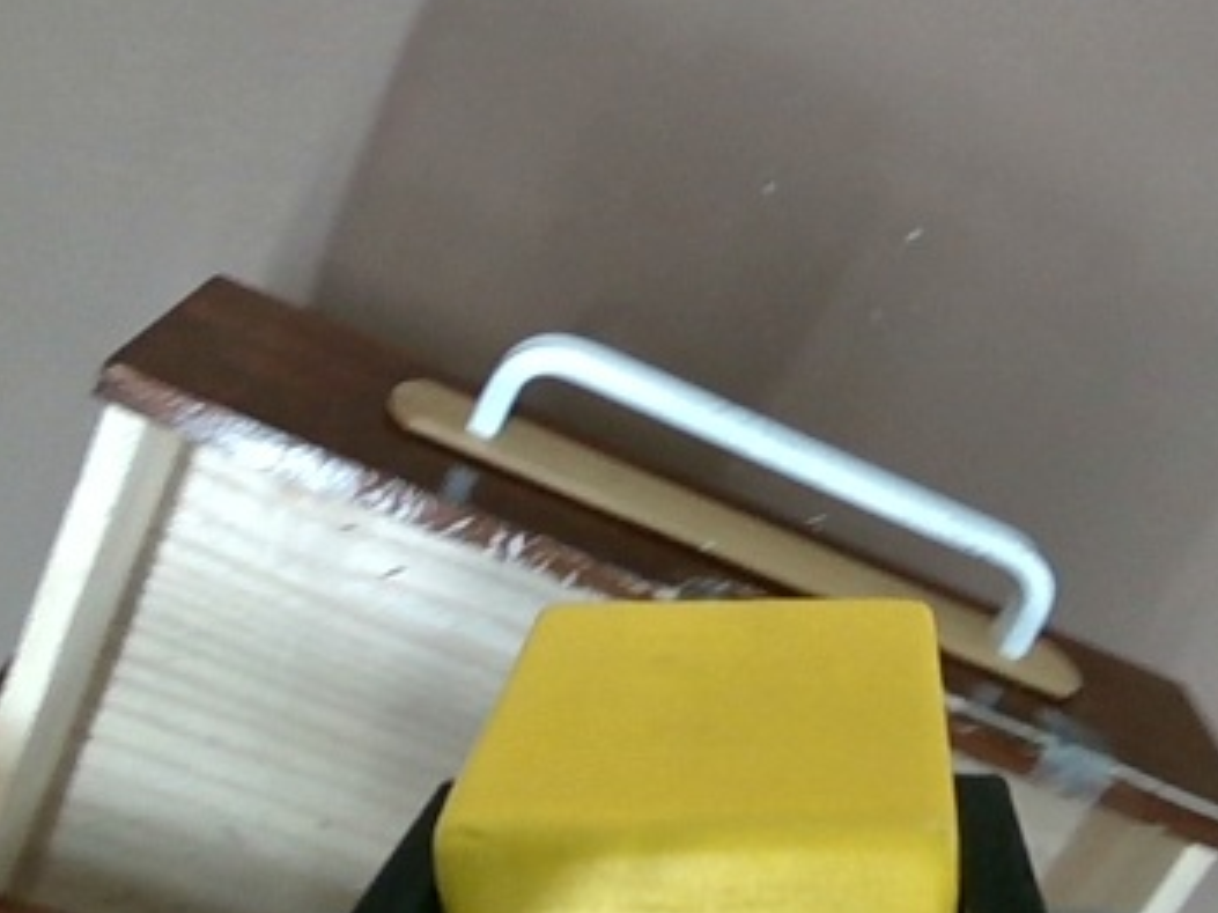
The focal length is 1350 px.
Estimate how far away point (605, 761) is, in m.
0.135
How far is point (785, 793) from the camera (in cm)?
12.9
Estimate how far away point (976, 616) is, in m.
0.392
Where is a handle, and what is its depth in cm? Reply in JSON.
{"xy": [577, 362], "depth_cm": 33.9}
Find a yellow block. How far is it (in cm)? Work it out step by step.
Position in the image: (695, 841)
Endpoints: (442, 890), (956, 890)
Apparent span = 956 - 442 = 514 px
True span: about 4.9 cm
Distance = focal length * true span / apparent span = 1350 * 4.9 / 514 = 12.9 cm
